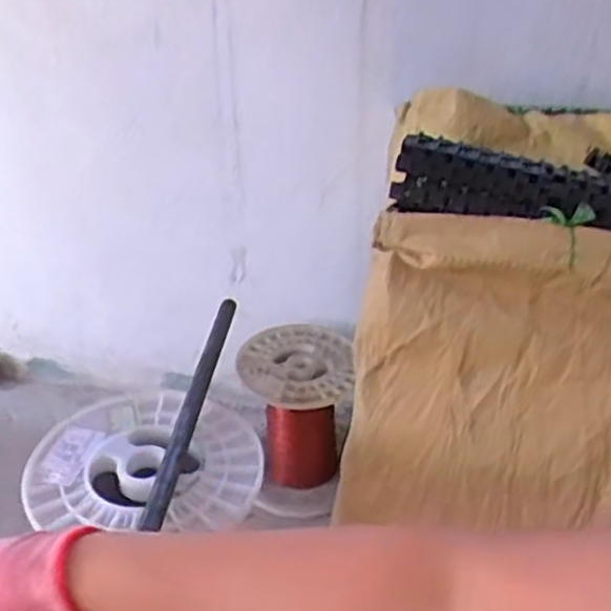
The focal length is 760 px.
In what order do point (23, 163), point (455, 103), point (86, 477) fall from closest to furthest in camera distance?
point (86, 477) → point (455, 103) → point (23, 163)

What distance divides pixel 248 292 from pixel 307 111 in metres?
0.309

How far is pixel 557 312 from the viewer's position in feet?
2.230

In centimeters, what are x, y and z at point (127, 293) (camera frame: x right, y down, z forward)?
(-30.7, -2.1, 130.9)

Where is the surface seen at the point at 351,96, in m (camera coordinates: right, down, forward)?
(0.065, -0.296, 1.082)

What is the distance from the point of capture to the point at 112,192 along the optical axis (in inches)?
47.30

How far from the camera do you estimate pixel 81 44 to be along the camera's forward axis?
1099mm

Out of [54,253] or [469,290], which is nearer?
[469,290]

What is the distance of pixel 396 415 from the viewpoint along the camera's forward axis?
716mm

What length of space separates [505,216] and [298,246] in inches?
21.78

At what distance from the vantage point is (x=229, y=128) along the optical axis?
1102 mm

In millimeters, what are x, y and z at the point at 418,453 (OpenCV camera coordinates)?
(105, 138, 705)

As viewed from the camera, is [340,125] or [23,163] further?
[23,163]

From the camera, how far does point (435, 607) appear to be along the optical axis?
1.070 feet

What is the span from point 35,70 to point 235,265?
41.4 cm

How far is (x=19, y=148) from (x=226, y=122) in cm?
35.6

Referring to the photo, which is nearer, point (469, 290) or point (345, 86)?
point (469, 290)

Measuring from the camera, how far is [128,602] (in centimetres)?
37.0

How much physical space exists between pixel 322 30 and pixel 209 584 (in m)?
0.906

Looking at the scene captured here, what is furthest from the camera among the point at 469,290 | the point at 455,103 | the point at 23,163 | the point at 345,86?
the point at 23,163

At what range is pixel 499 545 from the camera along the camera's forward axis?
0.324 metres

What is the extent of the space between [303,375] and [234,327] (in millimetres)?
232

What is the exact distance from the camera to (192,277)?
125.7 cm
